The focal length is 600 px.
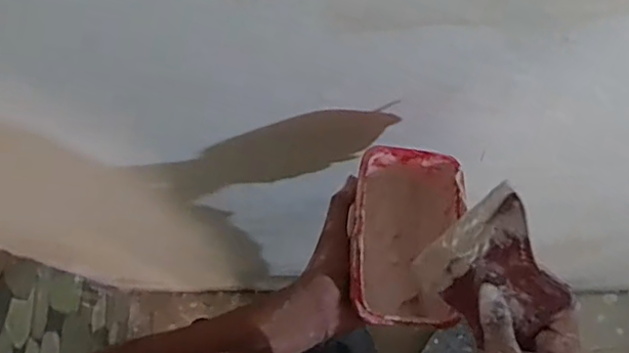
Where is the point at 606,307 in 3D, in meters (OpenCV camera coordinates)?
(1.038, 0.465, 2.149)

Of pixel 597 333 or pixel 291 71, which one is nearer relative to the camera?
pixel 291 71

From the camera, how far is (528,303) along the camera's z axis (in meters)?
0.473

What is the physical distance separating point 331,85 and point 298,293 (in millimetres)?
195

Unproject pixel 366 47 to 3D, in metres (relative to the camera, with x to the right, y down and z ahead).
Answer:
(0.041, -0.103, 0.481)

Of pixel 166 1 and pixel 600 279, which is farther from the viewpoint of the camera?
pixel 600 279

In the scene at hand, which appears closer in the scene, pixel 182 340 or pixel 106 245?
pixel 182 340

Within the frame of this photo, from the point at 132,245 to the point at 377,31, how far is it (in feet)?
4.019

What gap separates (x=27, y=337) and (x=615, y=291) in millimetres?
1867

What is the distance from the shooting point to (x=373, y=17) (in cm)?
43.0

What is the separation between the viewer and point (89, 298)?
1749mm

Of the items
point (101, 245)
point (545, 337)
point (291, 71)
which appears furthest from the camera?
point (101, 245)

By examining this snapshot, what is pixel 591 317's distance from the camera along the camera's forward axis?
2139mm

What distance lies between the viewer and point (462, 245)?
0.512 m

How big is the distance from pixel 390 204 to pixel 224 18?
27.4 centimetres

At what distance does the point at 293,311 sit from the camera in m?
0.562

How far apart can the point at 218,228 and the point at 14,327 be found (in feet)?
1.982

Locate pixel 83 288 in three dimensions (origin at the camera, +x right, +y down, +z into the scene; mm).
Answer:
(-656, 317, 1717)

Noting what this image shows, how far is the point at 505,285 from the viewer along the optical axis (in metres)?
0.485

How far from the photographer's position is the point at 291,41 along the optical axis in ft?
1.546

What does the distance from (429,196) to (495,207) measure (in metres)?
0.116

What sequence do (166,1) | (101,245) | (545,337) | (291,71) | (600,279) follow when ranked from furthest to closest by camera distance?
(600,279), (101,245), (291,71), (545,337), (166,1)

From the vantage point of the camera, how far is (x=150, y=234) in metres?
1.534
